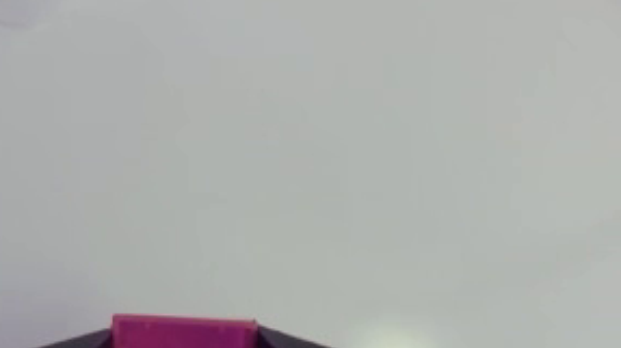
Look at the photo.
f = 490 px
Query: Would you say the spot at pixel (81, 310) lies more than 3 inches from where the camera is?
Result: Yes
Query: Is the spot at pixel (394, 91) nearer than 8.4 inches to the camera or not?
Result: No
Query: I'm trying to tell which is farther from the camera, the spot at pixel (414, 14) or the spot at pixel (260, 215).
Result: spot at pixel (414, 14)
